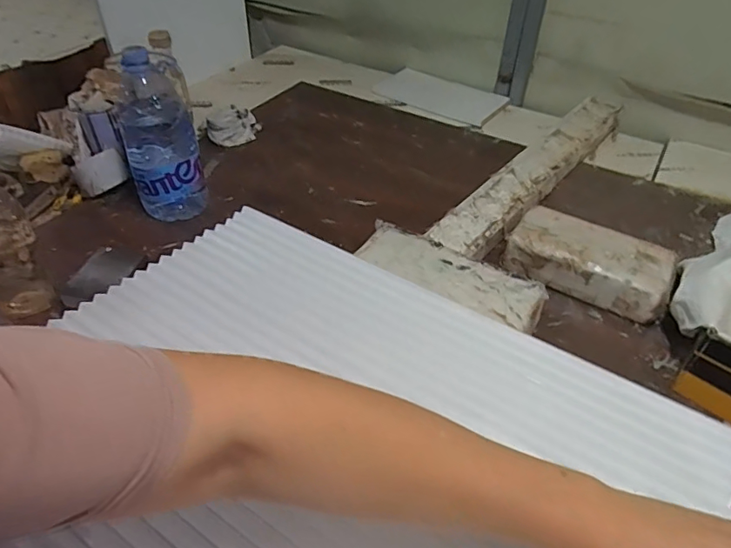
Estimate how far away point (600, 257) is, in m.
0.660
